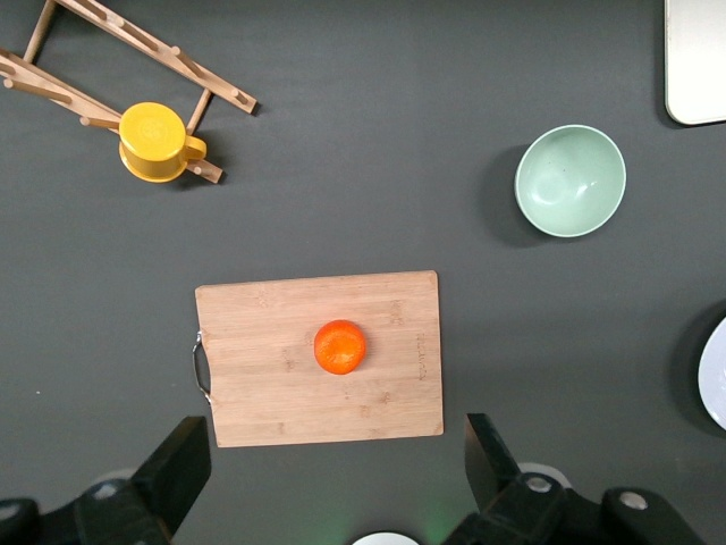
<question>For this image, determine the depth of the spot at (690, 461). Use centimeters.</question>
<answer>65.1 cm</answer>
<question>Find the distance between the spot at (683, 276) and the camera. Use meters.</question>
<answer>0.605 m</answer>
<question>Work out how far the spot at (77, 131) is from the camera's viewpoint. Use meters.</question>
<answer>0.580 m</answer>
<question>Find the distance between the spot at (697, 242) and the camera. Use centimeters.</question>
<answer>59.7 cm</answer>
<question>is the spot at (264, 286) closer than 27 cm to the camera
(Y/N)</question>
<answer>N</answer>
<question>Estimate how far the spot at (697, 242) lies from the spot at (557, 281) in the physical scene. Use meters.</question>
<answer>0.196 m</answer>
